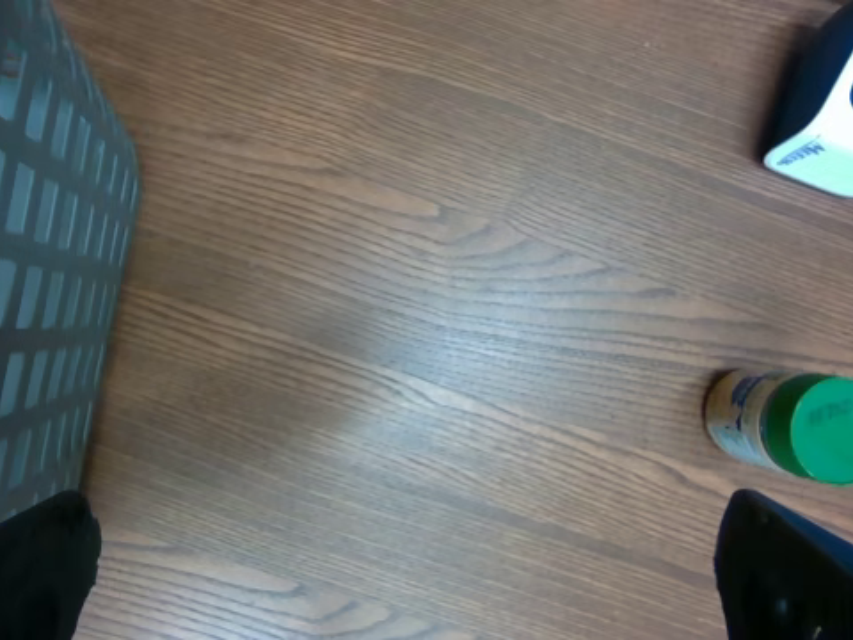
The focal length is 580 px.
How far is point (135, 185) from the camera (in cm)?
36.9
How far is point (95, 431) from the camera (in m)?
0.392
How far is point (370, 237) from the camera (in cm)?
41.0
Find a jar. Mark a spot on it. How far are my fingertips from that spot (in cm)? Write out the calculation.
Where the fingertips would meet: pixel (374, 526), depth ≈ 9.5 cm
Jar: pixel (800, 424), depth ≈ 34.2 cm
Ahead = object depth - fingertip depth = 34.2 - 9.5 = 24.7 cm
Right of the fingertips ≈ 25.3 cm
Down from the fingertips ≈ 2.8 cm
Straight-line distance = sqrt(ahead^2 + right^2 + down^2) = sqrt(24.7^2 + 25.3^2 + 2.8^2) = 35.5 cm
